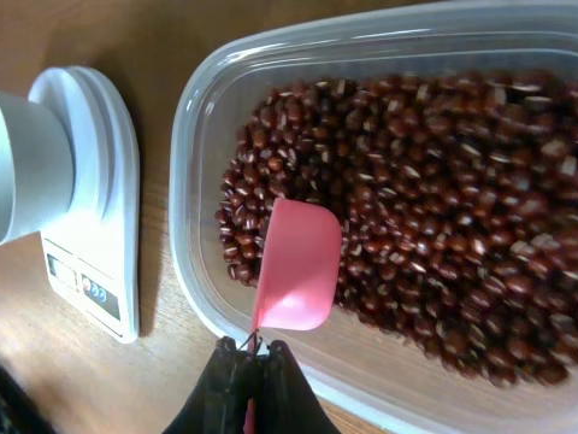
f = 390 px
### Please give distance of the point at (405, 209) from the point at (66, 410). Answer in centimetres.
49.4 centimetres

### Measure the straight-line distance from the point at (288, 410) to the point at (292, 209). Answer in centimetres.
7.9 centimetres

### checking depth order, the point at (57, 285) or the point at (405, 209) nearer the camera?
The point at (405, 209)

